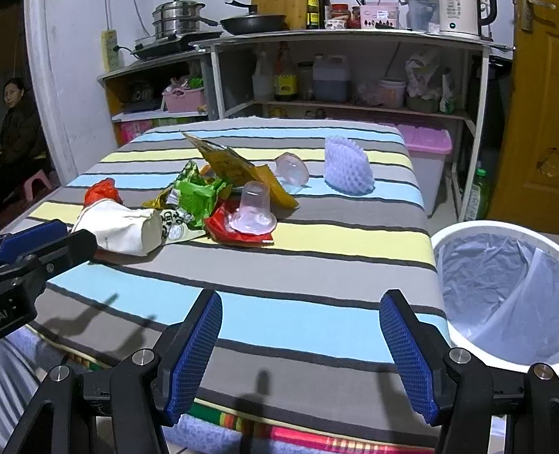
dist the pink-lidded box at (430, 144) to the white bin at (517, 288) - 792 millimeters.
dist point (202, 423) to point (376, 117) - 1315 millimeters.
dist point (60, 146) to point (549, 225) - 2325 millimeters.
